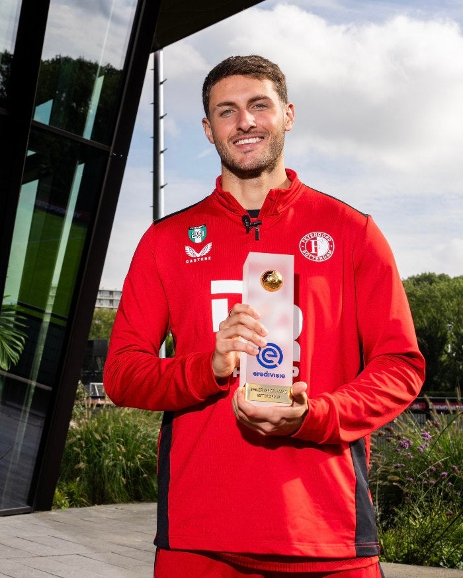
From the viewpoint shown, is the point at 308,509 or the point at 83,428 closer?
the point at 308,509

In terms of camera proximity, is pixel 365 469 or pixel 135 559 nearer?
pixel 365 469

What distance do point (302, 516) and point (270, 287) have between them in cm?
60

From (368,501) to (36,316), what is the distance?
7172mm

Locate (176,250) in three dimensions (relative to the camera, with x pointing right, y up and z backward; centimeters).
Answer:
(-16, 11, -229)

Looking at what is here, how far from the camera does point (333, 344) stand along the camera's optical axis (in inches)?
82.2

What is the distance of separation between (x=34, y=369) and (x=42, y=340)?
330mm

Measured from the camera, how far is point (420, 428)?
344 inches

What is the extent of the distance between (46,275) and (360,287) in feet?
23.3

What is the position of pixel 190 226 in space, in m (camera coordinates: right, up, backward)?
(-0.12, 0.18, -2.33)

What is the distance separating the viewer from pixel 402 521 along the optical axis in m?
6.73

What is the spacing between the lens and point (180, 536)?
2.02 metres

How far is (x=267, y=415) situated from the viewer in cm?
173

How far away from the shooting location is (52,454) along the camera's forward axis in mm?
8836

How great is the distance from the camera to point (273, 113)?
2246 mm

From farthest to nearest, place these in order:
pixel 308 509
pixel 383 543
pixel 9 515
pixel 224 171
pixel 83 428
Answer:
pixel 83 428 > pixel 9 515 > pixel 383 543 > pixel 224 171 > pixel 308 509

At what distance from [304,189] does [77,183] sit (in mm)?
6933

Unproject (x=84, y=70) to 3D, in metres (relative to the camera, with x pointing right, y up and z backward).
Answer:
(-1.61, 2.40, -8.78)

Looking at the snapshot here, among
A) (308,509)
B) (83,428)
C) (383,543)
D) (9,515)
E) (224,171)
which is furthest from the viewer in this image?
(83,428)

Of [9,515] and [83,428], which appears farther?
[83,428]

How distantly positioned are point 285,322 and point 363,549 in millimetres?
646

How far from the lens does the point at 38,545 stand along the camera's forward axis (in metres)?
6.89

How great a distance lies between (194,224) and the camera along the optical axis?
2330 mm
